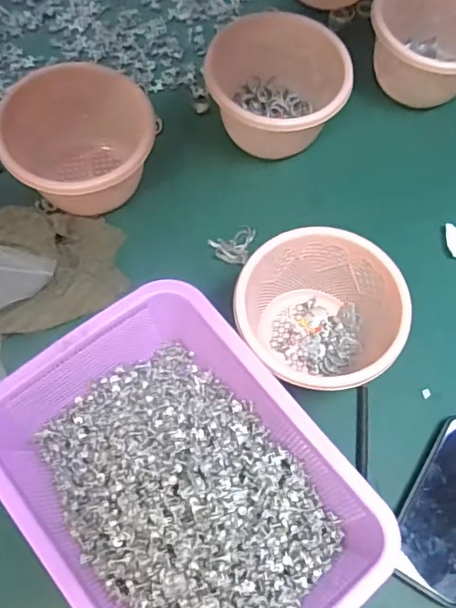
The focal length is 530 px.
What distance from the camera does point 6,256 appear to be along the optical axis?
0.461 m

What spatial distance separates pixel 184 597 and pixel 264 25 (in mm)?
566

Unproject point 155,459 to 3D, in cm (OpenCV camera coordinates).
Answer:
(-5.7, 12.4, 40.9)

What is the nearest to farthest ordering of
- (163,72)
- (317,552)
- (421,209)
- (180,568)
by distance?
(180,568) → (317,552) → (421,209) → (163,72)

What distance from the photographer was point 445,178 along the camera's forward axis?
624 mm

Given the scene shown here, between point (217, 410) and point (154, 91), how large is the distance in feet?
1.331

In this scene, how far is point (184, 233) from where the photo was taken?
584mm

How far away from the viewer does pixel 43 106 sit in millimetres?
562

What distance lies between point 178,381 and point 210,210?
0.675 ft

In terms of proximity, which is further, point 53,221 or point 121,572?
point 53,221

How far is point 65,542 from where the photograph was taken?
0.385m

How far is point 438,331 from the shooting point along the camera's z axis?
532mm

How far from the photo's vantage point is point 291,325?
1.759 ft

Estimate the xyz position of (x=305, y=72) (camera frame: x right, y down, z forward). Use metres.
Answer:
(0.089, -0.260, 0.636)

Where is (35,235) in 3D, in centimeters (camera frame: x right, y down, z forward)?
(-18.9, -6.4, 53.2)

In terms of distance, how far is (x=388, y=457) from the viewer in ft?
1.576

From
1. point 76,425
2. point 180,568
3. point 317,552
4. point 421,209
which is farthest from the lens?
point 421,209

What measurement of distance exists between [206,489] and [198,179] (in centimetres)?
35.4

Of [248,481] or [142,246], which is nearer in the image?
[248,481]

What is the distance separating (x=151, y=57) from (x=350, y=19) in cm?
25.0

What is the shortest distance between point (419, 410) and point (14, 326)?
40.2 cm

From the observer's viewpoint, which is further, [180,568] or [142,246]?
[142,246]

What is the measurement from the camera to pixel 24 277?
474 millimetres
